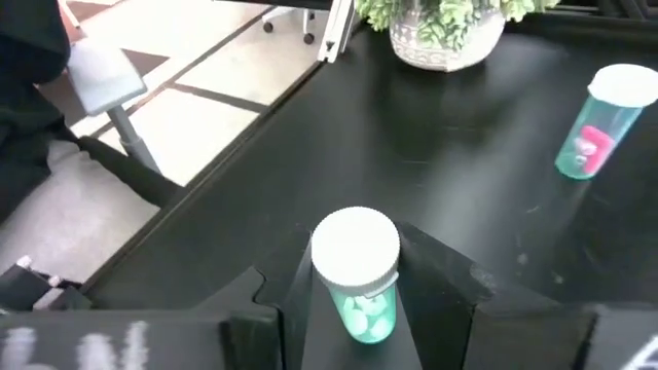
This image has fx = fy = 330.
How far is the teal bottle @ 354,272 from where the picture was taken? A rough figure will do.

about 9cm

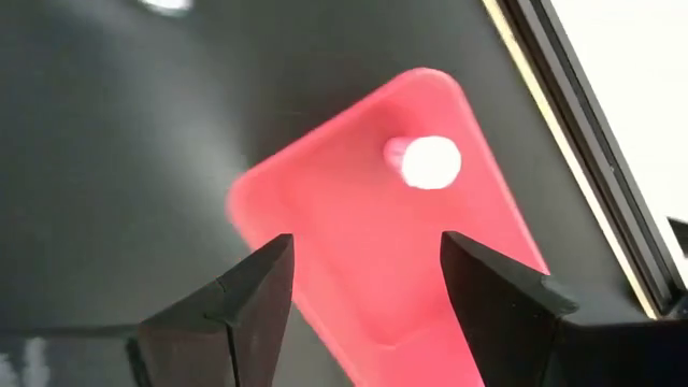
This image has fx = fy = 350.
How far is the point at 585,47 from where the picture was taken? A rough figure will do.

about 23cm

